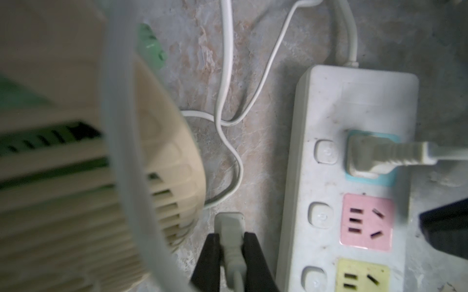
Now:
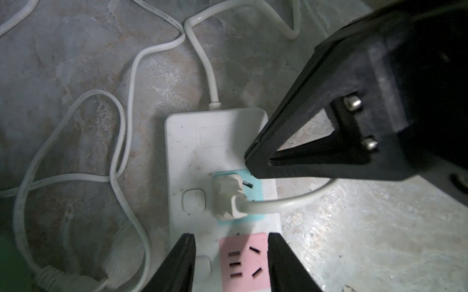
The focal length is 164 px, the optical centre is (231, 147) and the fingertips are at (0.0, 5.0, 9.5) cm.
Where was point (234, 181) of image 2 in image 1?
[382, 140]
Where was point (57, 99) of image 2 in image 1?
[194, 38]
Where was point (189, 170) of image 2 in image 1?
[326, 121]
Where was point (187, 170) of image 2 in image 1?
[324, 121]
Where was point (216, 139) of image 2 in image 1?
[358, 97]
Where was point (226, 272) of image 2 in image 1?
[345, 225]
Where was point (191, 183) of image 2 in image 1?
[326, 134]
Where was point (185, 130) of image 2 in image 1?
[328, 82]
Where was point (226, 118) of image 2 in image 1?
[373, 78]
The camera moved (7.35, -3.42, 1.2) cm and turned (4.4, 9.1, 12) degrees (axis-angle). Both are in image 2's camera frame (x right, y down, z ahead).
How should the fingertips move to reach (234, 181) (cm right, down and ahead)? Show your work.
In image 1: (382, 140)
Lens distortion: small
With the camera's turn undone = (382, 140) rotated by (-4.4, -9.1, -12) degrees = (336, 128)
Disparity in x = 336 - 234 = 102 px
Pixels from centre = 336 - 231 = 105 px
Depth = (focal length * move right - pixels from centre * move ahead) / disparity = (164 * 7.35 - 105 * 1.2) / 102 = (1205.4 - 126) / 102 = 1079.4 / 102 = 10.6 cm
Right of the camera = (x - centre x) * depth / focal length = (234 - 231) * 10.6 / 164 = 0.2 cm
Down from the camera = (y - centre y) * depth / focal length = (181 - 147) * 10.6 / 164 = 2.2 cm
From the fingertips = (right, down, depth) - fingertips = (0.2, 2.2, 10.6) - (0.0, 5.0, 9.5) = (0.2, -2.8, 1.1) cm
Between the fingers? no
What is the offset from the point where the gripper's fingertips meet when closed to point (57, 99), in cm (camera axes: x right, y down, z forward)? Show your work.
In image 1: (194, 38)
Lens distortion: small
With the camera's turn undone = (194, 38) rotated by (-4.4, -9.1, -12) degrees = (147, 62)
Disparity in x = 147 - 57 = 90 px
Pixels from centre = 147 - 231 = -84 px
Depth = (focal length * move right - pixels from centre * move ahead) / disparity = (164 * 7.35 - (-84) * 1.2) / 90 = (1205.4 - (-100.8)) / 90 = 1306.2 / 90 = 14.5 cm
Right of the camera ~ -15.5 cm
Down from the camera ~ -4.1 cm
From the fingertips = (right, down, depth) - fingertips = (-15.5, -4.1, 14.5) - (0.0, 5.0, 9.5) = (-15.5, -9.1, 5.0) cm
Between the fingers? no
